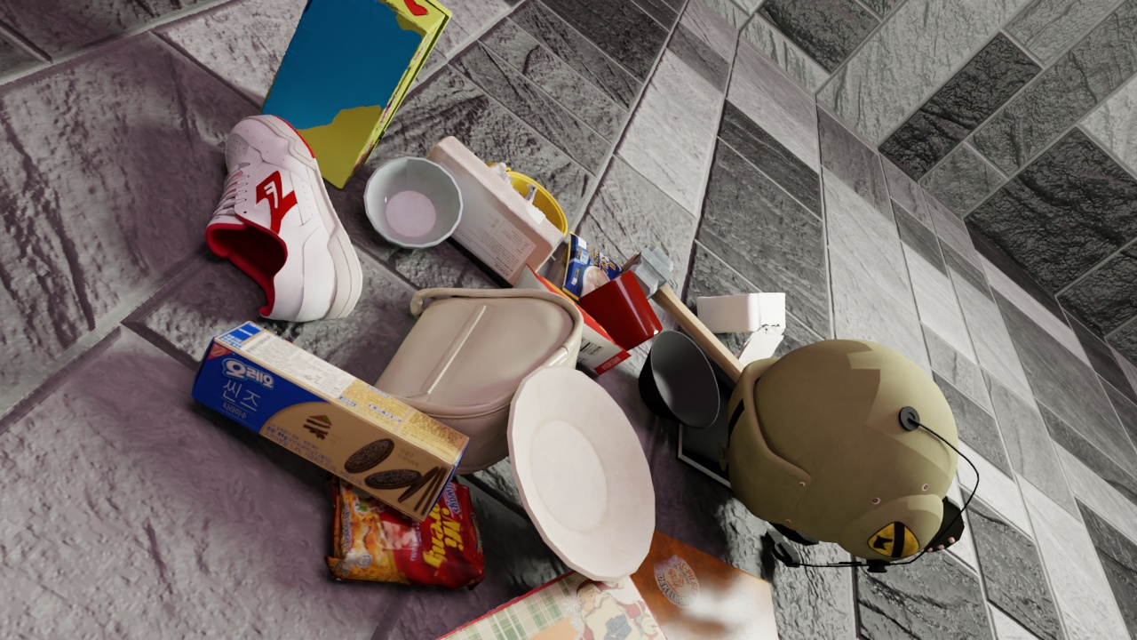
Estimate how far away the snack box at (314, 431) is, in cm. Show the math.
Endpoints: (205, 350), (447, 482)
Real span ≈ 21.5 cm
Span in pixels = √((447 − 205)² + (482 − 350)²) = 276 px
Focal length ≈ 820 px
Distance from the camera = focal length × real span / span in pixels = 820 × 21.5 / 276 = 63.9 cm
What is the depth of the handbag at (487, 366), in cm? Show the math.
Endpoints: (384, 369), (575, 367)
Real span ≈ 18.1 cm
Span in pixels = √((575 − 384)² + (369 − 367)²) = 191 px
Distance from the camera = focal length × real span / span in pixels = 820 × 18.1 / 191 = 77.7 cm
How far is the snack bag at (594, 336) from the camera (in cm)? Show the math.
Endpoints: (519, 276), (614, 367)
Real span ≈ 14.5 cm
Span in pixels = √((614 − 519)² + (367 − 276)²) = 132 px
Distance from the camera = focal length × real span / span in pixels = 820 × 14.5 / 132 = 90.1 cm
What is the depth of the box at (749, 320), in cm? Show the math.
Endpoints: (697, 316), (785, 316)
Real span ≈ 12.6 cm
Span in pixels = 785 − 697 = 88 px
Distance from the camera = focal length × real span / span in pixels = 820 × 12.6 / 88 = 117.4 cm
